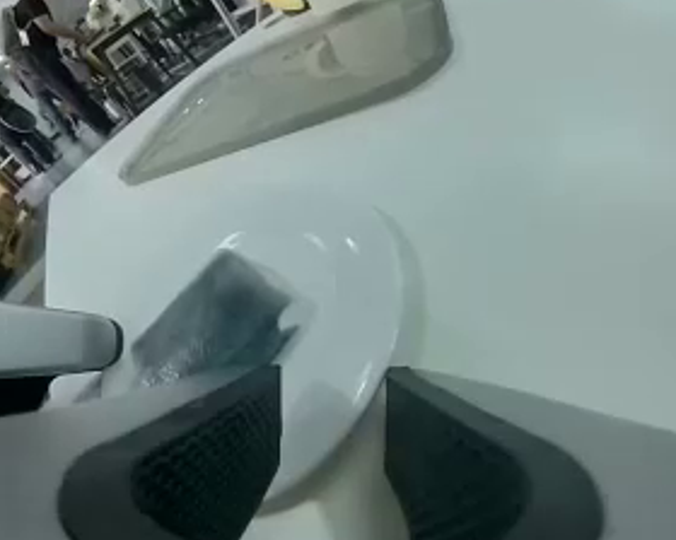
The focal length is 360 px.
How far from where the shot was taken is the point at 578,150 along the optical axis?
0.132m

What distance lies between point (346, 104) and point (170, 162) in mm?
183

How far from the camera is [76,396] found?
18.3 centimetres

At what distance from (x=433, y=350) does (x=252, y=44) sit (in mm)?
570

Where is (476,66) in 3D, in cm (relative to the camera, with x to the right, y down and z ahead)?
(8.9, -12.5, 19.6)

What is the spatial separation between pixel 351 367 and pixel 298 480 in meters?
0.039

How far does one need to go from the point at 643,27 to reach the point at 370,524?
0.277m

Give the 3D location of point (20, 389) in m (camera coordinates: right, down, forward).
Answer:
(-0.136, 0.059, 0.130)

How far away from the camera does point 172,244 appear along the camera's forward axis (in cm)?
23.0

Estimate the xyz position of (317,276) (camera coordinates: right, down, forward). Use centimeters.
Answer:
(-0.8, 0.3, 14.9)

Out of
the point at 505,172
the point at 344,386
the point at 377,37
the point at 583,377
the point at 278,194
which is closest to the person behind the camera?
the point at 583,377

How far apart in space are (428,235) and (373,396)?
6.7 centimetres

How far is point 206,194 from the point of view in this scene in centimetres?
25.2

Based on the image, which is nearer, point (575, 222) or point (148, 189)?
point (575, 222)

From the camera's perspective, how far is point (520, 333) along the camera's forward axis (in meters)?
0.109

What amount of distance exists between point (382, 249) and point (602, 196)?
8.7 cm

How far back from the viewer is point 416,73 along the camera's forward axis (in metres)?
0.209

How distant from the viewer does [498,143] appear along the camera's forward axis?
15.5 cm

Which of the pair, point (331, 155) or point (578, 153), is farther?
point (331, 155)

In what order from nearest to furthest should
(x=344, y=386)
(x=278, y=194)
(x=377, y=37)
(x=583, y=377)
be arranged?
1. (x=583, y=377)
2. (x=344, y=386)
3. (x=278, y=194)
4. (x=377, y=37)

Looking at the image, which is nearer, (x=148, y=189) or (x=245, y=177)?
(x=245, y=177)

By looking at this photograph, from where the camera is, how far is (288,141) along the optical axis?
0.245 metres

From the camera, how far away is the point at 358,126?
21.5 cm
